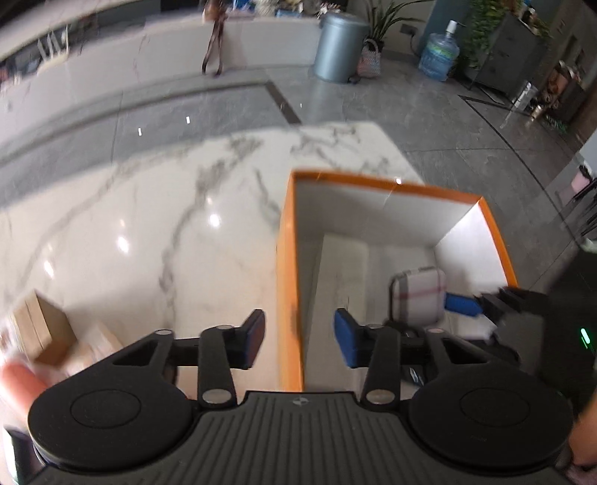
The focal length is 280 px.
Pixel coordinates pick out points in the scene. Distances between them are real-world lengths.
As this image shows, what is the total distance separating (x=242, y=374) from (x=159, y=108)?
1.245 metres

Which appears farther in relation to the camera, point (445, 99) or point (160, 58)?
point (445, 99)

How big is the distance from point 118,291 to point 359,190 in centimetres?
26.8

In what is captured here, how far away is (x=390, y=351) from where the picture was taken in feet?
0.267

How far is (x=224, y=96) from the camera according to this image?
3.705ft

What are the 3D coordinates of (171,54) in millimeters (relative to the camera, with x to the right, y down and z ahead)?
(-658, -988, 1049)

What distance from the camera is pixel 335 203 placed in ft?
0.829

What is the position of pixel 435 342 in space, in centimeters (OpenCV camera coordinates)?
(4.6, 3.2, 8.3)

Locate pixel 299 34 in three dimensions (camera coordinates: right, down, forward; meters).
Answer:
(-0.002, -1.194, 1.219)

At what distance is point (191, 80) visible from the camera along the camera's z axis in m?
1.180

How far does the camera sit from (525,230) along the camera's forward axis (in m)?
1.073

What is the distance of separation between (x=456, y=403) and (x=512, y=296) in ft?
0.607

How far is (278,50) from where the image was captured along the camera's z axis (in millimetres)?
1273

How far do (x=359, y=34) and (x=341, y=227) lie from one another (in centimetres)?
138.1

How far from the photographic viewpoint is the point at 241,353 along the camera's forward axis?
96mm

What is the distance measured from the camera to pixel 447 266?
0.312 m

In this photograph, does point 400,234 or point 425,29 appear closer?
point 400,234

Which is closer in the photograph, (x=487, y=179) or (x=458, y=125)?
(x=487, y=179)

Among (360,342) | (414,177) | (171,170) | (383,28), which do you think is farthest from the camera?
(383,28)

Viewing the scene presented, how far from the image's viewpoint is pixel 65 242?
26.4 cm

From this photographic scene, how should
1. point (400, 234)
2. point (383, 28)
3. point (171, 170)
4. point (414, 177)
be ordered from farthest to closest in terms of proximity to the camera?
point (383, 28)
point (414, 177)
point (171, 170)
point (400, 234)

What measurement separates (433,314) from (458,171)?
1.221 m

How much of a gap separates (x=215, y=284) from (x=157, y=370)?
0.719 feet
